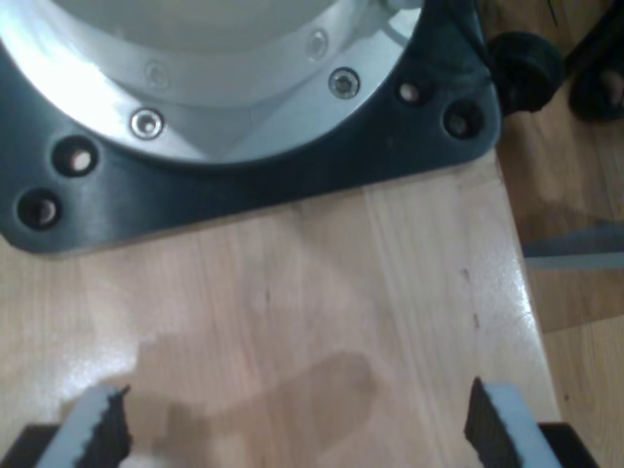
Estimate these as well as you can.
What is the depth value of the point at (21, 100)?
165 millimeters

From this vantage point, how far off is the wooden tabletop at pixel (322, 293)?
176 millimeters

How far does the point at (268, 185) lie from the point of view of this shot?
157 millimeters

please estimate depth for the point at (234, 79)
111 millimeters

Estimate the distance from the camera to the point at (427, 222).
180 millimeters

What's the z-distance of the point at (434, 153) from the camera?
176 millimeters

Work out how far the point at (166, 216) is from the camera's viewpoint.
168 millimeters

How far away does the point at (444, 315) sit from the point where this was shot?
179 millimeters

